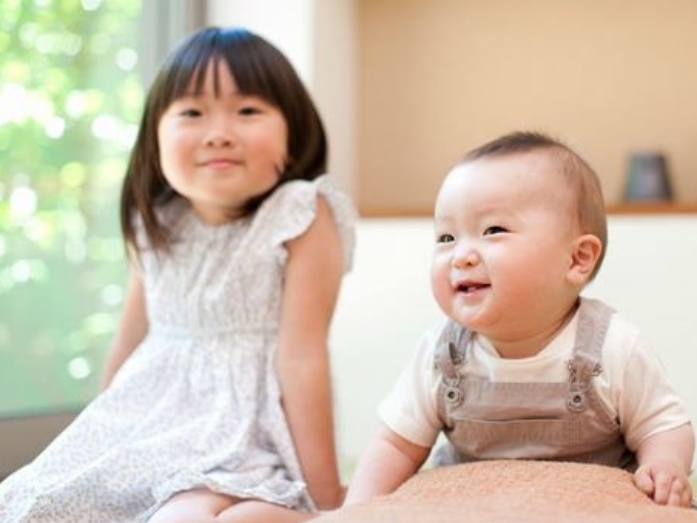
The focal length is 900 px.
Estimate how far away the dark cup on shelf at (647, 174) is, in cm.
227.5
